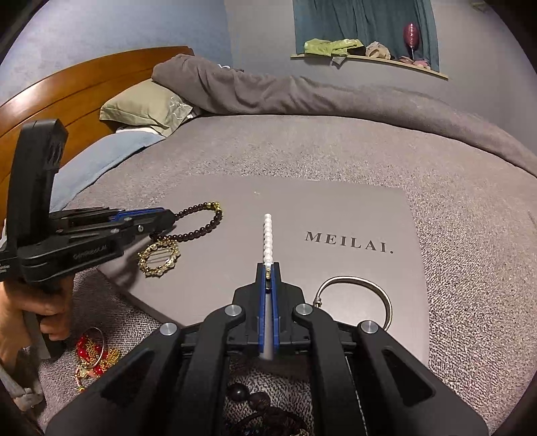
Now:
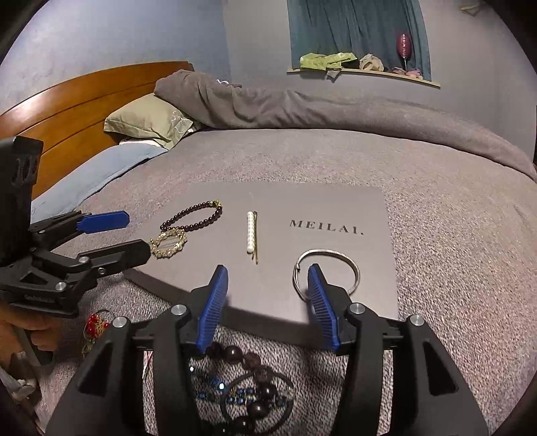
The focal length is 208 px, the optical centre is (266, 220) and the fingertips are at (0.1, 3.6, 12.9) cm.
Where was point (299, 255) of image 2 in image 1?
[320, 283]
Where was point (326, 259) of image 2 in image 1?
[352, 289]
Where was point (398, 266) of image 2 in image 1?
[425, 286]
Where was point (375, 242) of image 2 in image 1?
[405, 262]
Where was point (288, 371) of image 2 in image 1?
[301, 410]
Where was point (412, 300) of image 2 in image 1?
[437, 326]
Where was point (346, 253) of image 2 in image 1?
[375, 280]
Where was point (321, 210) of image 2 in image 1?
[341, 219]
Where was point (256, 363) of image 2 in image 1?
[265, 402]
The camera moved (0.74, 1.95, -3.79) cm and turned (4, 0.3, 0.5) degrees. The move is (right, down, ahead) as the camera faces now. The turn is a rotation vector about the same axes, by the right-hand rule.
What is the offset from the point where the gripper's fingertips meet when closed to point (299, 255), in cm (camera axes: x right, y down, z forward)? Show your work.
Same point in image 1: (320, 283)
Lens distortion: small
With the camera's turn undone = (320, 283) rotated by (-4, -0.3, -0.5) degrees = (321, 299)
Shift in y = 299 - 255 = 44 px
Pixels from centre = 299 - 220 = 79 px
Depth = (focal length × move down - pixels from centre × move ahead) / shift = (208 × 1.95 - 79 × (-3.79)) / 44 = (405.6 - (-299.41)) / 44 = 705.01 / 44 = 16.0 cm
Right of the camera = (x - centre x) × depth / focal length = (299 - 266) × 16.0 / 208 = 2.5 cm
Down from the camera = (y - centre y) × depth / focal length = (255 - 220) × 16.0 / 208 = 2.7 cm
From the fingertips = (right, down, depth) - fingertips = (2.5, 2.7, 16.0) - (0.1, 3.6, 12.9) = (2.4, -0.9, 3.1) cm
Between the fingers? no
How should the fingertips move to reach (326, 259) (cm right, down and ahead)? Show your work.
Same point in image 1: (352, 289)
Lens distortion: significant, but it mostly cancels in the depth
With the camera's turn undone = (352, 289) rotated by (-4, -0.3, -0.5) degrees = (354, 305)
Shift in y = 305 - 259 = 46 px
Pixels from centre = 305 - 220 = 85 px
Depth = (focal length × move down - pixels from centre × move ahead) / shift = (208 × 1.95 - 85 × (-3.79)) / 46 = (405.6 - (-322.15)) / 46 = 727.75 / 46 = 15.8 cm
Right of the camera ≈ 4.8 cm
Down from the camera ≈ 3.1 cm
From the fingertips = (right, down, depth) - fingertips = (4.8, 3.1, 15.8) - (0.1, 3.6, 12.9) = (4.7, -0.5, 2.9) cm
Between the fingers? no
